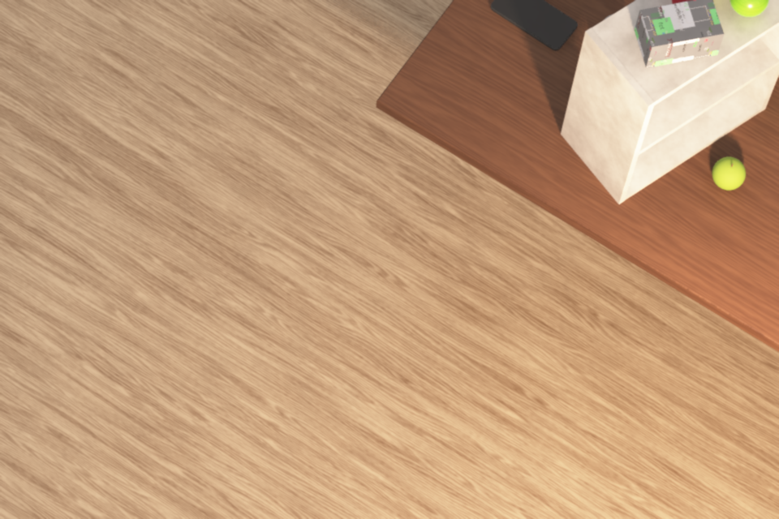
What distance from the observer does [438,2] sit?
5.568m

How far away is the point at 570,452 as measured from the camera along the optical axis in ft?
16.872

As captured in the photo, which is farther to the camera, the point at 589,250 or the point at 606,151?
the point at 589,250

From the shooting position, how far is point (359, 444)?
5127 millimetres

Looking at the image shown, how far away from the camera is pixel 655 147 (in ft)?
15.064

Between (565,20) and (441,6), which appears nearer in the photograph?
(565,20)

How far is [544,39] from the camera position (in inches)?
184.25

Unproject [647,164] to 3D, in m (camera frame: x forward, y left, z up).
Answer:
(4.577, -0.471, 0.174)

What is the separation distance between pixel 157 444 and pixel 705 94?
140.3 cm

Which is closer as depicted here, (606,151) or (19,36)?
(606,151)

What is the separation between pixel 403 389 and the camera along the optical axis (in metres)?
5.182

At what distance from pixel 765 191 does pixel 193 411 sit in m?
1.301

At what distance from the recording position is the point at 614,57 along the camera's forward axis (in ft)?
13.918

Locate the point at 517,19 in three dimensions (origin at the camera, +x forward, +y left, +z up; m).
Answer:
(4.695, -0.240, 0.451)

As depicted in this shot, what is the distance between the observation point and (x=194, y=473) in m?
5.084

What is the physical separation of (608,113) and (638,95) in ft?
0.499

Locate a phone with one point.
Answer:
(537, 20)

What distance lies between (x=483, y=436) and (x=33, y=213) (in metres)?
1.066
